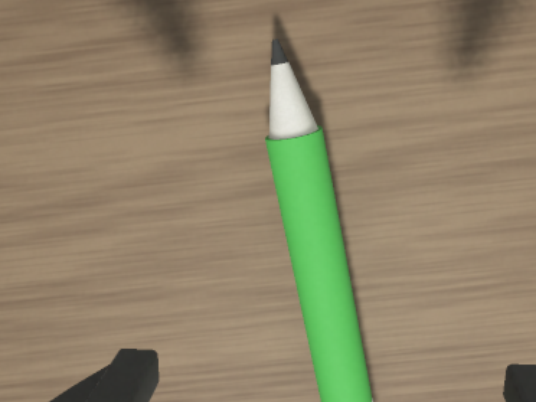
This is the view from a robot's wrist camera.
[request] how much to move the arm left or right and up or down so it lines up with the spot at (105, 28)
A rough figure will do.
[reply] left 0.06 m, up 0.06 m
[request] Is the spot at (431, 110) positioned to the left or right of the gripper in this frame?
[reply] right
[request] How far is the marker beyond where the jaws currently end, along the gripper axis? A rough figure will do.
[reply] 0.06 m
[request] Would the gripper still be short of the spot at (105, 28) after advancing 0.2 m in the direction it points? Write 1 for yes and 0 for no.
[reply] 0
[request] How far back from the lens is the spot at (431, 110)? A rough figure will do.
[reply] 0.18 m
